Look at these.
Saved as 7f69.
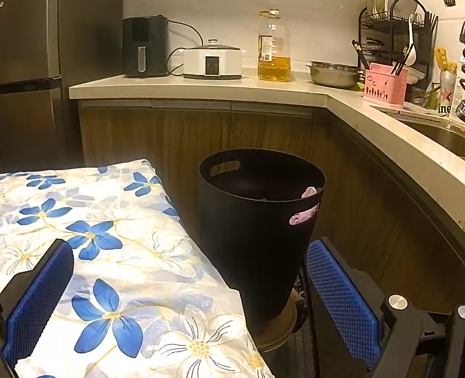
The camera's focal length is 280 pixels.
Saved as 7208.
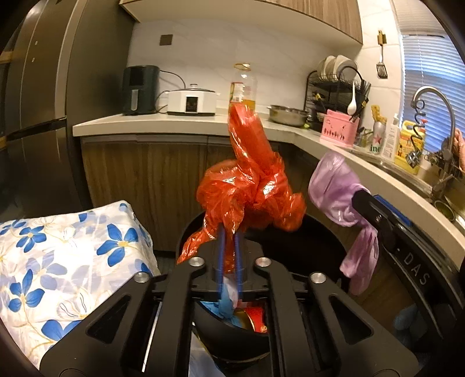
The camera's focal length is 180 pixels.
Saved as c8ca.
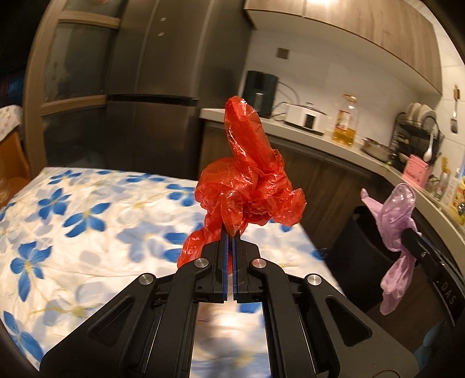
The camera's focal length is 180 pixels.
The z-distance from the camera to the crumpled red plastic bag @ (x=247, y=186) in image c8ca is 11.9cm.
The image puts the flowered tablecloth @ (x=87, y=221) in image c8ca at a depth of 22.9cm.
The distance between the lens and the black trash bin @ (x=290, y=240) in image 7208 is 29.8cm.
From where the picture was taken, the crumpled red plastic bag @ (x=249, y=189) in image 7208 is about 12.1cm away.
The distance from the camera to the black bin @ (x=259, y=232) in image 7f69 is 41.9cm.
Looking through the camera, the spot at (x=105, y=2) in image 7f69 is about 106.9cm away.
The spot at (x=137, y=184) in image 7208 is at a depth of 70.2cm.
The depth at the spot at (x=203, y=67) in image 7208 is 97.8cm.
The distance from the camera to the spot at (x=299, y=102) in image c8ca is 113.1cm.
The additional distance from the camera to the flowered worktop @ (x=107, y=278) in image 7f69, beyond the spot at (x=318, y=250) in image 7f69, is 21.1cm.
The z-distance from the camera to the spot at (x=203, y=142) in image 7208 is 66.5cm.
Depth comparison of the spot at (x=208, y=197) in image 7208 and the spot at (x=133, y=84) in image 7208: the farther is the spot at (x=133, y=84) in image 7208.
